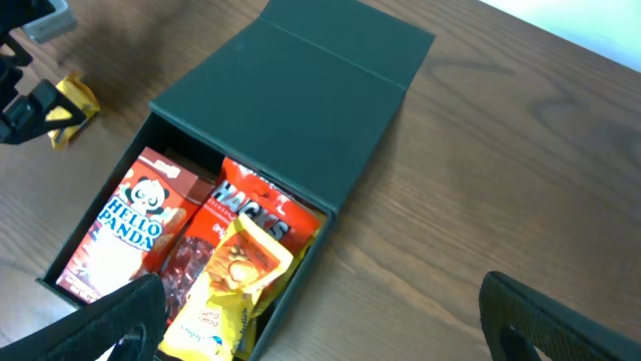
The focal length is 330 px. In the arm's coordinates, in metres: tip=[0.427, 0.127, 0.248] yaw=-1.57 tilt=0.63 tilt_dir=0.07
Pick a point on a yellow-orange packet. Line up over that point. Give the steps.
Yellow-orange packet: at (250, 260)
Where the gripper would land: (330, 260)
Gap right in the picture: about -0.063 m
Gap up in the picture: about 0.003 m
Picture right, in the arm's axes = (cos(yaw), sin(yaw)) = (cos(-1.57), sin(-1.57)) = (0.001, -1.000)
Picture up, in the arm's axes = (-sin(yaw), cos(yaw)) = (1.000, 0.001)
Move = gap right * picture right + gap up * picture up = -0.063 * (0.001, -1.000) + 0.003 * (1.000, 0.001) = (0.003, 0.063) m
Goal = tip + move = (0.427, 0.127) + (0.003, 0.063) = (0.430, 0.190) m
Length of the move = sqrt(0.003^2 + 0.063^2) = 0.063 m
Lined up before moving (within 0.02 m)? 0.063 >= 0.02, so no
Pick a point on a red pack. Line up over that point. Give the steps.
Red pack: at (158, 196)
Where the gripper would land: (330, 260)
Gap right in the picture: about -0.150 m
Gap up in the picture: about 0.056 m
Picture right, in the arm's axes = (cos(yaw), sin(yaw)) = (cos(-1.57), sin(-1.57)) = (0.001, -1.000)
Picture up, in the arm's axes = (-sin(yaw), cos(yaw)) = (1.000, 0.001)
Move = gap right * picture right + gap up * picture up = -0.150 * (0.001, -1.000) + 0.056 * (1.000, 0.001) = (0.056, 0.150) m
Goal = tip + move = (0.427, 0.127) + (0.056, 0.150) = (0.483, 0.277) m
Length of the move = sqrt(0.056^2 + 0.150^2) = 0.160 m
Lined up before moving (within 0.02 m)? 0.160 >= 0.02, so no
